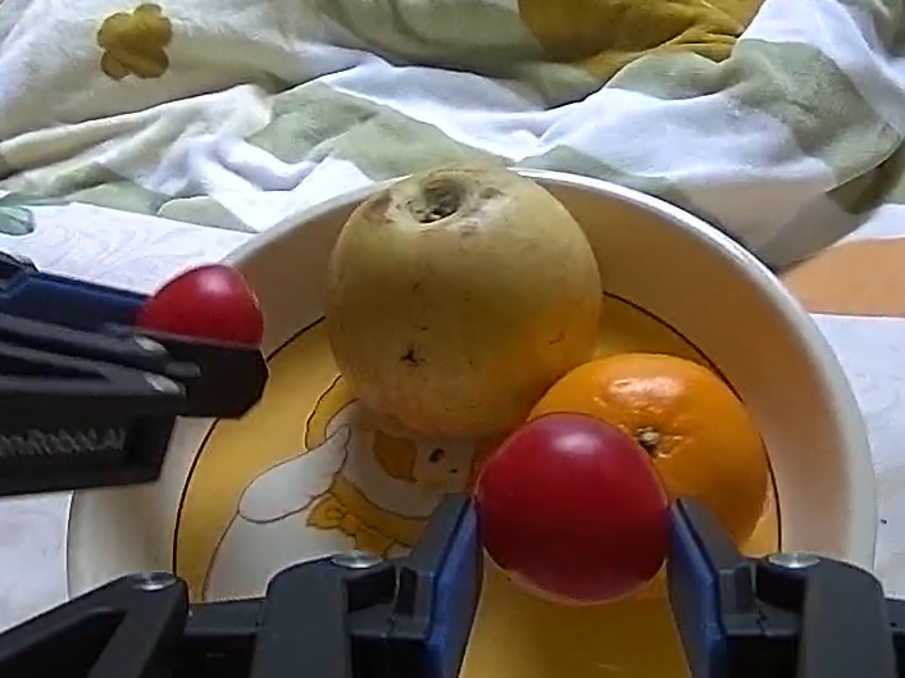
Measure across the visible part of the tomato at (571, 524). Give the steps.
Physical size ≈ 2.8 cm
Edges: (571, 414), (571, 601)
Size in the image = 601 - 414 = 187 px
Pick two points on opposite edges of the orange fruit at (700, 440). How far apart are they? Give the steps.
Physical size ≈ 4.9 cm
Edges: (578, 367), (767, 481)
Size in the image = √((767 - 578)² + (481 - 367)²) = 221 px
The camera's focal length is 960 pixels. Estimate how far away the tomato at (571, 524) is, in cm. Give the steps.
Distance from the camera = focal length × physical size / size in the image = 960 × 2.8 / 187 = 14.4 cm
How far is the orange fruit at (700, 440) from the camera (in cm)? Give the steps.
Distance from the camera = focal length × physical size / size in the image = 960 × 4.9 / 221 = 21.3 cm
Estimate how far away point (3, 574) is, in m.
0.238
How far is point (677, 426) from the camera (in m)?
0.199
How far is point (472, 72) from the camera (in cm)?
63.7
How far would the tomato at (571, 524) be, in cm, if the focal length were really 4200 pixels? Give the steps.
Distance from the camera = focal length × physical size / size in the image = 4200 × 2.8 / 187 = 62.9 cm
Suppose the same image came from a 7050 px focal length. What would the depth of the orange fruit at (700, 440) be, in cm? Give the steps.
Distance from the camera = focal length × physical size / size in the image = 7050 × 4.9 / 221 = 156.3 cm
